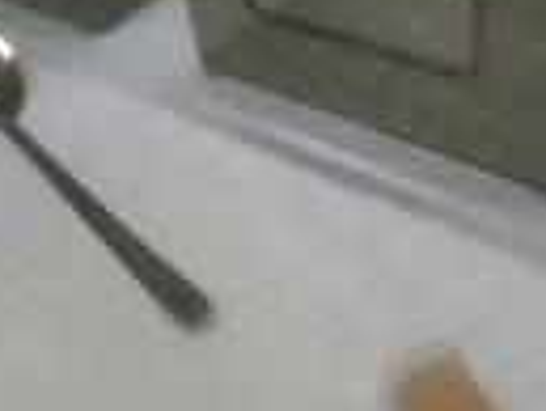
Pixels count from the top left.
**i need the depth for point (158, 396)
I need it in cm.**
22.8 cm

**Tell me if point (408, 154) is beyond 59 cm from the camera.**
Nope

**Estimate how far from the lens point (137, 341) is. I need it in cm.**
24.3 cm

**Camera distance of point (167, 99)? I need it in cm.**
33.2 cm

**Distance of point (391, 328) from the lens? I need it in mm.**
237 mm

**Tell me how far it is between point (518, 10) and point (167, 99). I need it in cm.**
13.6 cm

